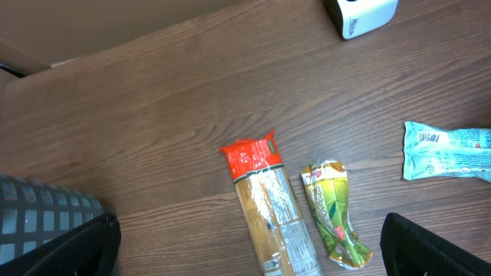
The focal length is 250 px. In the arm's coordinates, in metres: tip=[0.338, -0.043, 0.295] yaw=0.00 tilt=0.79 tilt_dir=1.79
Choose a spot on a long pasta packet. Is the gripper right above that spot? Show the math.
Long pasta packet: at (281, 241)
Going straight down, the gripper lands at: (286, 221)
Gap right in the image ≈ -0.007 m
Gap up in the image ≈ -0.026 m
Image right, in the arm's axes = (cos(yaw), sin(yaw)) = (cos(0.00), sin(0.00)) = (1.000, 0.000)
Image up, in the arm's axes = (-sin(yaw), cos(yaw)) = (0.000, 1.000)
Move = gap right × image right + gap up × image up = -0.007 × (1.000, 0.000) + (-0.026) × (0.000, 1.000) = (-0.007, -0.026) m
Goal = tip + move = (0.338, -0.043) + (-0.007, -0.026) = (0.331, -0.069) m
Distance to move = √((-0.007)² + (-0.026)²) = 0.027 m
Lined up (within 0.02 m)? 0.027 ≥ 0.02, so no
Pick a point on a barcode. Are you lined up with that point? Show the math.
Barcode: at (428, 137)
Going straight down, the gripper lands at: (286, 221)
Gap right in the image ≈ 0.210 m
Gap up in the image ≈ 0.119 m
Image right, in the arm's axes = (cos(yaw), sin(yaw)) = (cos(0.00), sin(0.00)) = (1.000, 0.000)
Image up, in the arm's axes = (-sin(yaw), cos(yaw)) = (0.000, 1.000)
Move = gap right × image right + gap up × image up = 0.210 × (1.000, 0.000) + 0.119 × (0.000, 1.000) = (0.210, 0.119) m
Goal = tip + move = (0.338, -0.043) + (0.210, 0.119) = (0.548, 0.076) m
Distance to move = √(0.210² + 0.119²) = 0.241 m
Lined up (within 0.02 m)? 0.241 ≥ 0.02, so no
